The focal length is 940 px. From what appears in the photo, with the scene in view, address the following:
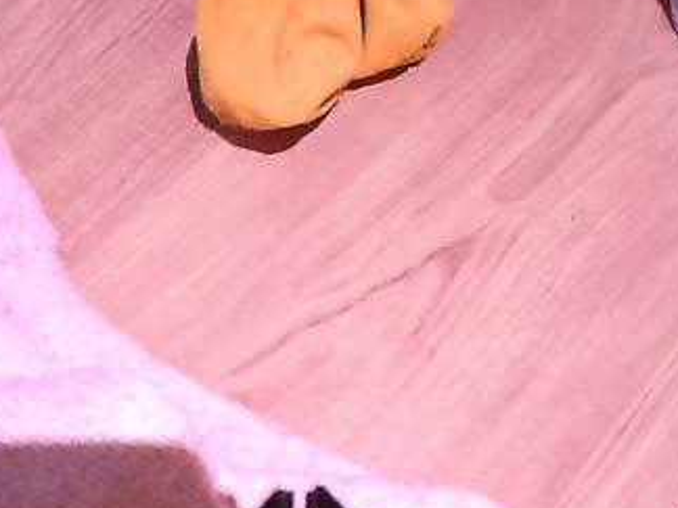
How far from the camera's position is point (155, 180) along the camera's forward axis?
29.3 centimetres

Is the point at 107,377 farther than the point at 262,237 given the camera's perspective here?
No

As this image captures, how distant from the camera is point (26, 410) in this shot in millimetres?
218

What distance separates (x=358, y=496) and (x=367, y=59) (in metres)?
0.143

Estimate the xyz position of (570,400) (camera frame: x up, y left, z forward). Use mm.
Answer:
(-43, -67, 278)

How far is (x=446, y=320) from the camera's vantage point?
28.4 cm

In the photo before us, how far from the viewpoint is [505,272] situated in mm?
295

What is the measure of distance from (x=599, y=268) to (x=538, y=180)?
0.035 meters

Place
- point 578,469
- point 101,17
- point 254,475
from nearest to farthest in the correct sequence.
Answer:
point 254,475 < point 578,469 < point 101,17

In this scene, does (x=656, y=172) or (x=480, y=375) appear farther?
(x=656, y=172)

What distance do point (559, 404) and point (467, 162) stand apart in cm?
8.5

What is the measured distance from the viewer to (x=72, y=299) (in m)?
0.257

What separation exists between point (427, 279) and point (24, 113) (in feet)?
0.450

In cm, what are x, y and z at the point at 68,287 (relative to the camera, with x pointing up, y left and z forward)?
(-0.9, 7.6, 25.9)

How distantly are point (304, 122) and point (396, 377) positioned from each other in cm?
8.3

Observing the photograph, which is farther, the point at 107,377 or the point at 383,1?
the point at 383,1

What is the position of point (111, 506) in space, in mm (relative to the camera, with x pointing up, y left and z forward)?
(-56, 50, 202)

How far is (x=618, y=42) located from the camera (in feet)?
1.139

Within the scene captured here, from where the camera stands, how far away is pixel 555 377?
0.281 m

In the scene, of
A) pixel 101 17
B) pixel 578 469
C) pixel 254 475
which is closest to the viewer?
pixel 254 475

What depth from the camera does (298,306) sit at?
279 mm

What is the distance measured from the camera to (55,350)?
0.818ft
